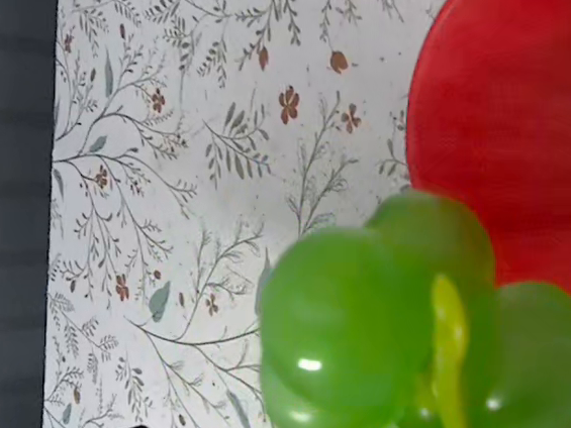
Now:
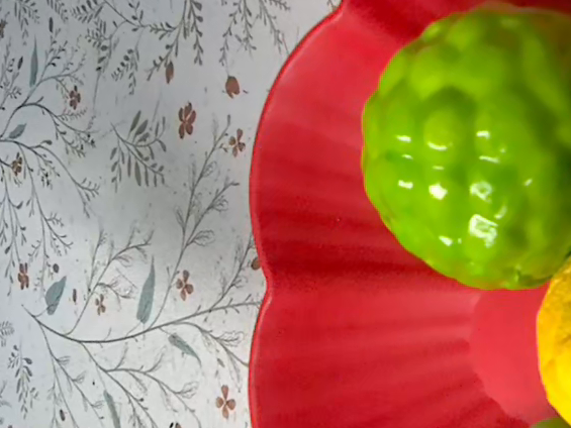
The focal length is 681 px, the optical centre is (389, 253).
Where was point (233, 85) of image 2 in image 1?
[340, 60]
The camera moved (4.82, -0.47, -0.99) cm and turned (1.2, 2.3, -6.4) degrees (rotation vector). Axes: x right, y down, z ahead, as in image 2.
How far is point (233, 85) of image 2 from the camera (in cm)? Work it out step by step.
Same point in image 1: (340, 60)
Lens distortion: small, but non-square pixels can throw off triangulation
Depth ~ 32.5 cm
